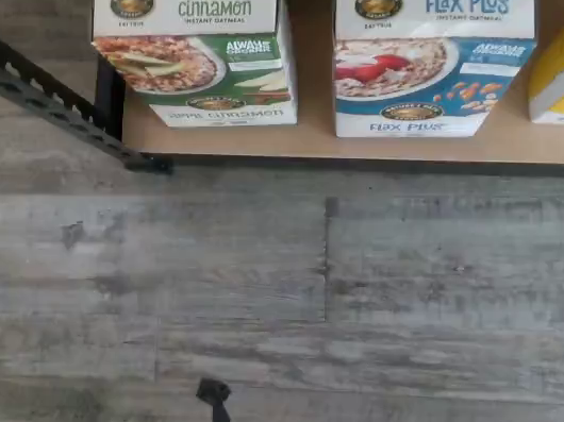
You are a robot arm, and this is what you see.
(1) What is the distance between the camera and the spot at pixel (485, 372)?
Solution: 64.4 cm
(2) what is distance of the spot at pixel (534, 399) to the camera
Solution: 63.7 cm
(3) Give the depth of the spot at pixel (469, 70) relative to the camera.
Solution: 44.4 cm
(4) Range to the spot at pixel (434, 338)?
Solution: 65.2 cm
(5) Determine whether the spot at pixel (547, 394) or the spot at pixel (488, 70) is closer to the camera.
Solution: the spot at pixel (488, 70)
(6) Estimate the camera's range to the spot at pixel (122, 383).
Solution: 68.4 cm
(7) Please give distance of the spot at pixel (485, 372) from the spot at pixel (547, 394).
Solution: 6.1 cm
